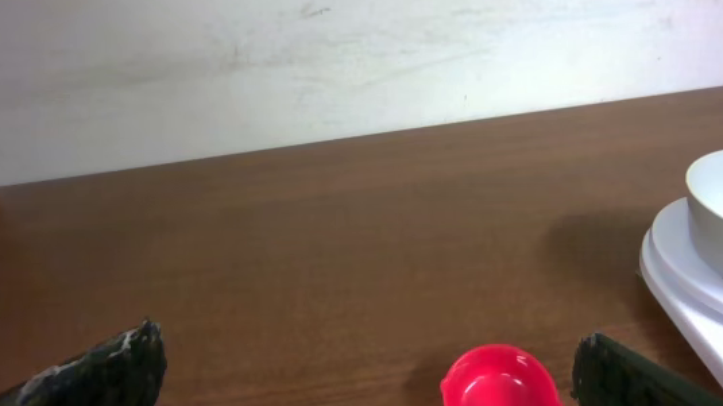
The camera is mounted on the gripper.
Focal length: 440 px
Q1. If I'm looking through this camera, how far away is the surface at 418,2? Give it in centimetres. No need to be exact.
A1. Close to 54 cm.

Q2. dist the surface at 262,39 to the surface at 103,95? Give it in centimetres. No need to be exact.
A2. About 23 cm apart.

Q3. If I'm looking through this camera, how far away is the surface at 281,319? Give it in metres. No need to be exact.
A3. Its depth is about 0.34 m.

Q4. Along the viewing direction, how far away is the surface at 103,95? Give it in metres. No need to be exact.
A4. Close to 0.60 m.

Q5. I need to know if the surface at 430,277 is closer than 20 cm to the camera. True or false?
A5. False

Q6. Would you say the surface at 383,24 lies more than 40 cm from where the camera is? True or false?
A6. True

